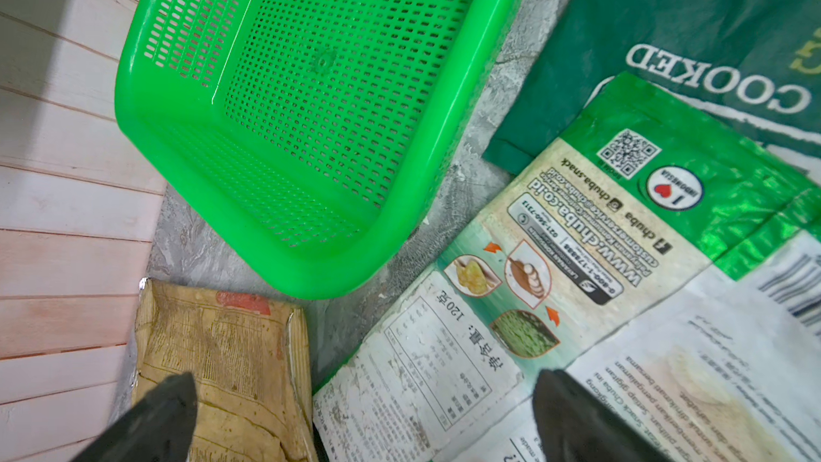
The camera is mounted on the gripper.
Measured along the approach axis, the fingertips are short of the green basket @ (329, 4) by 30.7 centimetres.
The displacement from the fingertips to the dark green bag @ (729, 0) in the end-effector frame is 17.0 centimetres to the right, 8.2 centimetres up and 12.3 centimetres forward.
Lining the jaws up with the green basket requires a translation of 3.4 centimetres to the left and 7.2 centimetres up.
